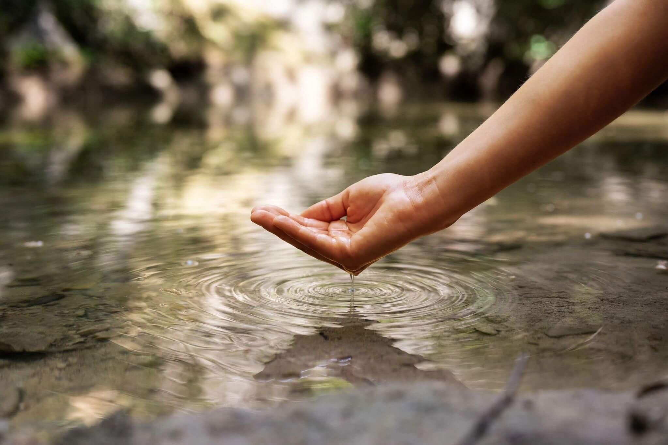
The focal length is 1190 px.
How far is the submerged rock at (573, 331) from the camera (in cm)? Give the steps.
Endpoints: (544, 334), (601, 328)
True span ≈ 4.9 cm
Span in the image = √((601 - 544)² + (334 - 328)²) = 57 px
Depth = focal length · true span / span in the image = 1190 · 4.9 / 57 = 102.3 cm
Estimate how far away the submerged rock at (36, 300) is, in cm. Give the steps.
Endpoints: (14, 306), (64, 293)
True span ≈ 4.9 cm
Span in the image = √((64 - 14)² + (306 - 293)²) = 52 px
Depth = focal length · true span / span in the image = 1190 · 4.9 / 52 = 112.1 cm
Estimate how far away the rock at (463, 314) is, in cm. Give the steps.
Endpoints: (447, 318), (476, 309)
True span ≈ 2.8 cm
Span in the image = √((476 - 447)² + (318 - 309)²) = 30 px
Depth = focal length · true span / span in the image = 1190 · 2.8 / 30 = 111.1 cm
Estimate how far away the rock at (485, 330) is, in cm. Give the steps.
Endpoints: (475, 328), (499, 331)
True span ≈ 2.1 cm
Span in the image = √((499 - 475)² + (331 - 328)²) = 24 px
Depth = focal length · true span / span in the image = 1190 · 2.1 / 24 = 104.1 cm
